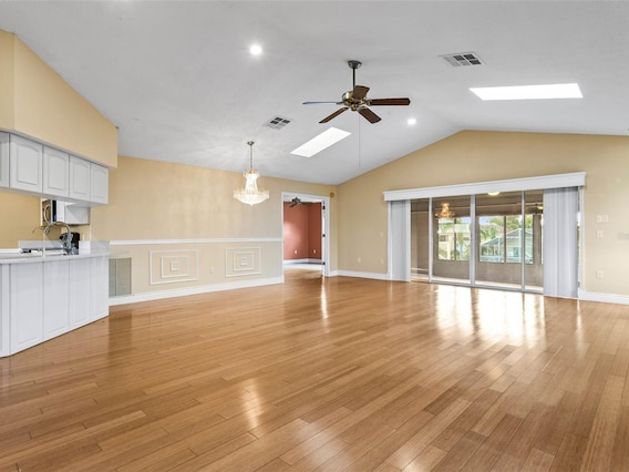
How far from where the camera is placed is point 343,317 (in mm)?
5281

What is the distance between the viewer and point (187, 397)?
2.64 meters

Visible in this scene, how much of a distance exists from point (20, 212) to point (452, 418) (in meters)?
6.37

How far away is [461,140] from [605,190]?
2948mm

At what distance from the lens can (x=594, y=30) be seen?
10.1 feet

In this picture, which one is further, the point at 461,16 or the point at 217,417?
the point at 461,16

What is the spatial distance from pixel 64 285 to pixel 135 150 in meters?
2.94

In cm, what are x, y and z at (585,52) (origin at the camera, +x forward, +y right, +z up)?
(348, 259, 176)

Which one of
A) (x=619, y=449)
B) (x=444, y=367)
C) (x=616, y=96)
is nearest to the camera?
(x=619, y=449)

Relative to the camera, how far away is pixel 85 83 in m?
4.31

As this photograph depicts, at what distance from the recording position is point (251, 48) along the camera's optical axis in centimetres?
410

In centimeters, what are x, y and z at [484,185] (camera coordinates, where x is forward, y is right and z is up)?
(795, 375, 112)

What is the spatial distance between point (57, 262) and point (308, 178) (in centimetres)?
654

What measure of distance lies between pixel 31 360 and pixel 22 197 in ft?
10.5

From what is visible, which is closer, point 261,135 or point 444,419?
point 444,419

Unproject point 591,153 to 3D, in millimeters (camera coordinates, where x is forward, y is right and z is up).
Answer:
(6696, 5105, 1522)

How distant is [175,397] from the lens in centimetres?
264

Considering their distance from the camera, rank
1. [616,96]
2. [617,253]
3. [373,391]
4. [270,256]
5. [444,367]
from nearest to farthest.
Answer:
1. [373,391]
2. [444,367]
3. [616,96]
4. [617,253]
5. [270,256]

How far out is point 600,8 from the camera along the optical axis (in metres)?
2.76

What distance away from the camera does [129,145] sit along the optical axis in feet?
19.8

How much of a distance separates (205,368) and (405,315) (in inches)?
129

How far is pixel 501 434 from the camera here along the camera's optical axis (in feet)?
7.20
